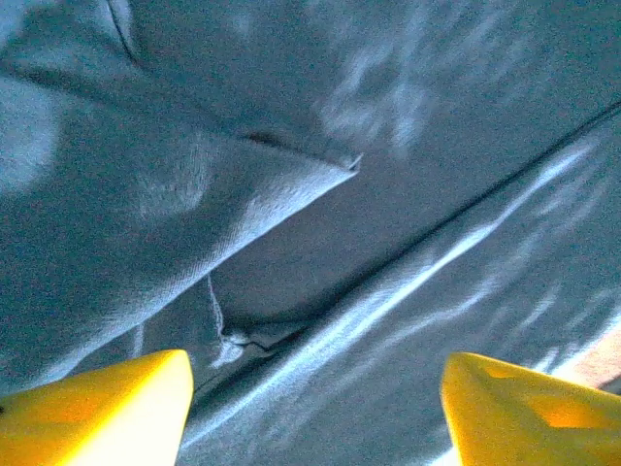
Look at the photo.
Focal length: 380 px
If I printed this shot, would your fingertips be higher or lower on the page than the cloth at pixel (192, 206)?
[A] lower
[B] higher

[A]

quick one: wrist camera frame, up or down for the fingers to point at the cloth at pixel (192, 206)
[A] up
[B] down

[A]

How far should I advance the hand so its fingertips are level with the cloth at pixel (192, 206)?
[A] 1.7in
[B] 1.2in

[A]

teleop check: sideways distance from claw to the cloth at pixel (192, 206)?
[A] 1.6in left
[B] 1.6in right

[A]

